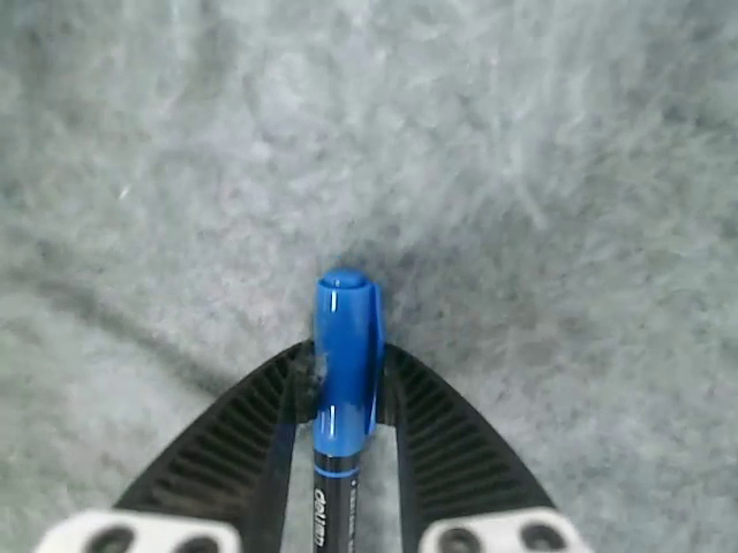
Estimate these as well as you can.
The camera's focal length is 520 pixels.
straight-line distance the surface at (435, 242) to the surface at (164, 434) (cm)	8.3
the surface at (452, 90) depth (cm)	10.1
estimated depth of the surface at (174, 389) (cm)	12.6
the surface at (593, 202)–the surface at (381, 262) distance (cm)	4.6
